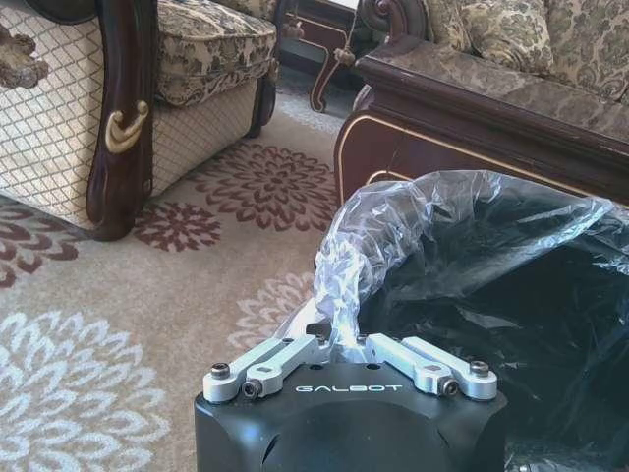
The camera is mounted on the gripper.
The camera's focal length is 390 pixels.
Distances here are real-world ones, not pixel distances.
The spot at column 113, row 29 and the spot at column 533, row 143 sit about 75.5 centimeters from each other.
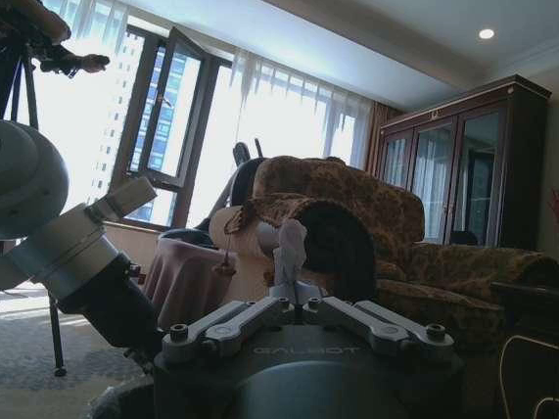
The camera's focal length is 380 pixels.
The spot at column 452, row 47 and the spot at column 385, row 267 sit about 260.4 centimeters from each other.
